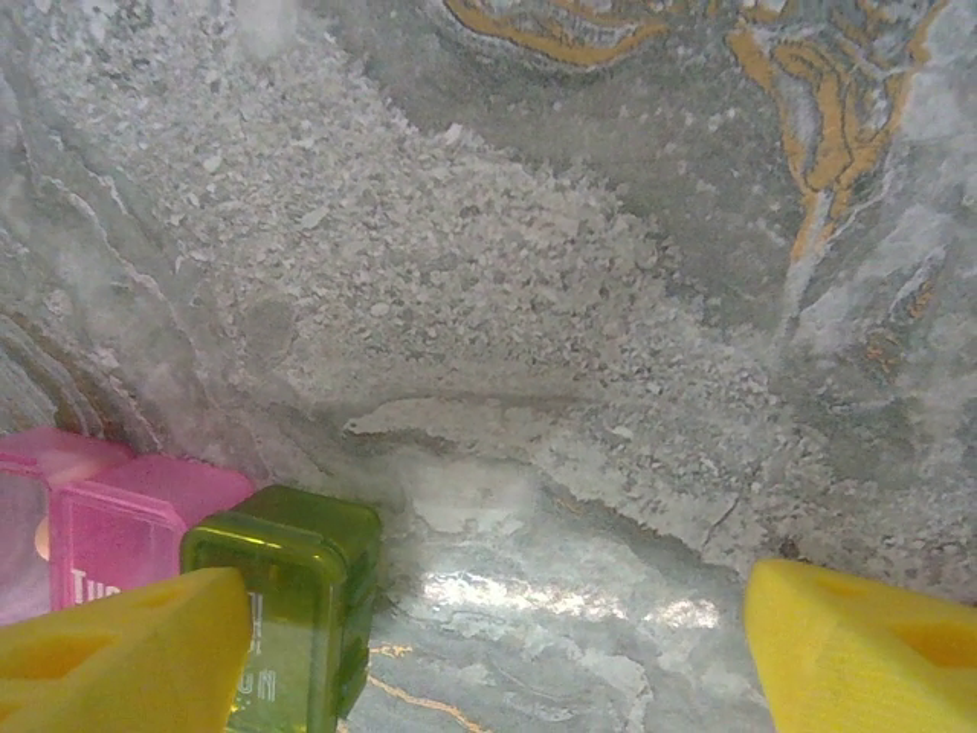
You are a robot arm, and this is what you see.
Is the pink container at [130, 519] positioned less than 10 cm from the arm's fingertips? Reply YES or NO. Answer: YES
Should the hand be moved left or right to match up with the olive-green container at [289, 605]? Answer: Left
